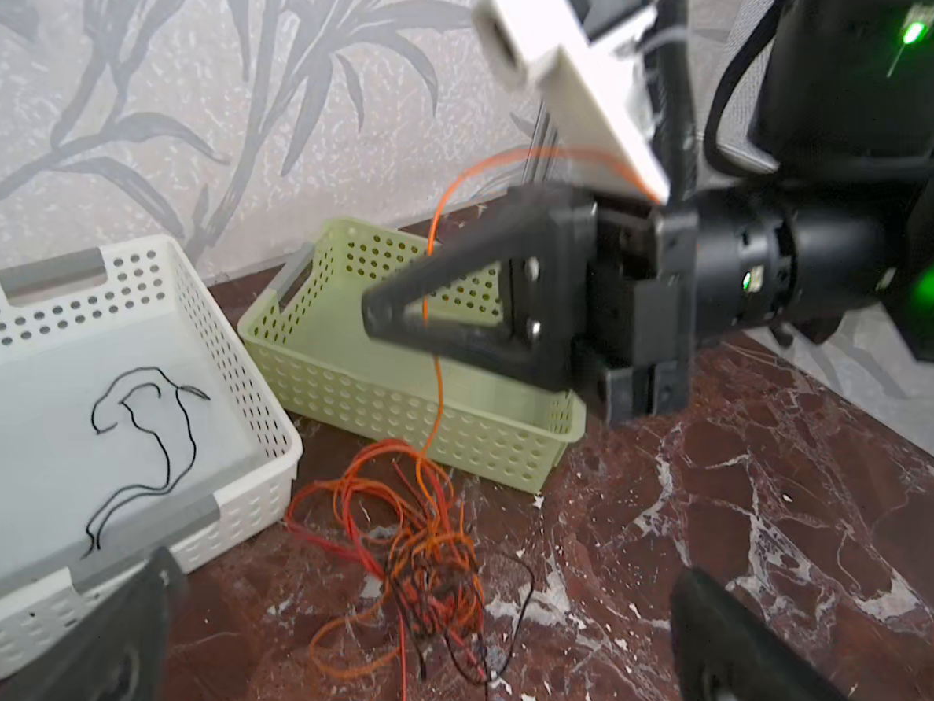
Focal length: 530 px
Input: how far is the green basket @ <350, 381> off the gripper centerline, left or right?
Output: left 5.1 centimetres
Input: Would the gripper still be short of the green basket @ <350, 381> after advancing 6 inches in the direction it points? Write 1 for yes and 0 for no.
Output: 1
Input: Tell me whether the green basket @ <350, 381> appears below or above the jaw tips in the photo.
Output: above
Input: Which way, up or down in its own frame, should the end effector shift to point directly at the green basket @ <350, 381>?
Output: down
